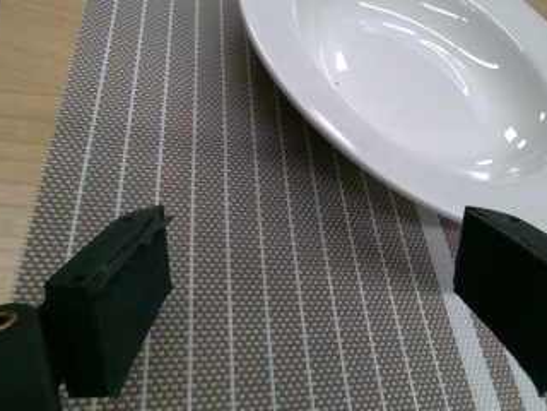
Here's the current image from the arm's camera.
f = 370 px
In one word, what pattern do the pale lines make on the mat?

Stripes

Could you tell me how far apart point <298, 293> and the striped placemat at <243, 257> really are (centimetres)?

2.4 cm

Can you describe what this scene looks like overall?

A glossy white dish with a wide rim sits on a woven, grey-brown placemat with pale lines. A wooden-looking surface shows along the left edge. Two dark gripper fingers reach in from the left and right sides.

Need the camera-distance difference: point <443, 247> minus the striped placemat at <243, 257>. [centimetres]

2.9 cm

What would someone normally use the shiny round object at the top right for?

It is normally used for serving or eating food.

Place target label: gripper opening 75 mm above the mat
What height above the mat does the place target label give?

75 mm

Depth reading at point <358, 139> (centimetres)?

13.0 cm

